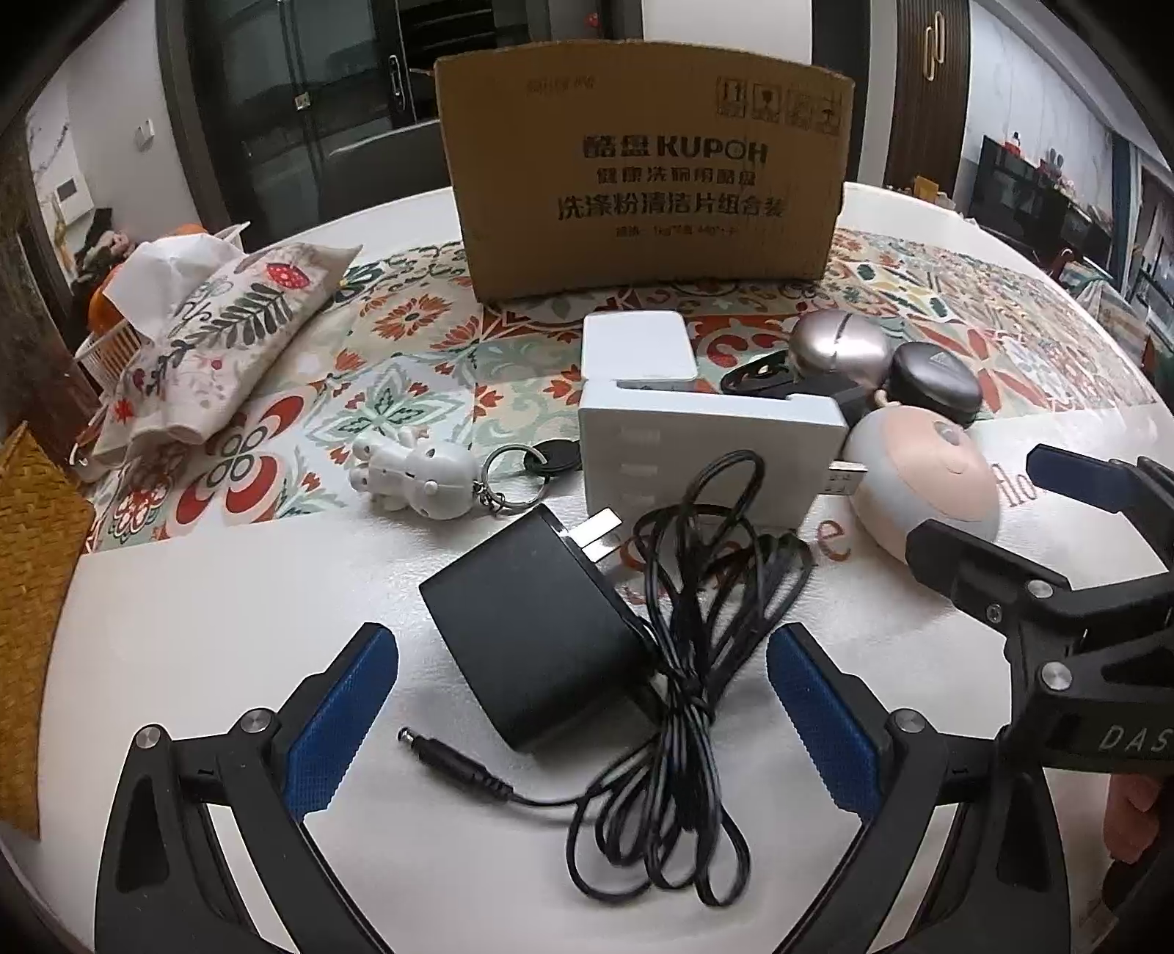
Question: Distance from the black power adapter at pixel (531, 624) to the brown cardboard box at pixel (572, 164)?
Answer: About 21.0 cm.

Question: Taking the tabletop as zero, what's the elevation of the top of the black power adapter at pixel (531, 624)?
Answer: About 3.0 cm.

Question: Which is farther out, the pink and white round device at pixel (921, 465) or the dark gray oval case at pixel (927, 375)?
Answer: The dark gray oval case.

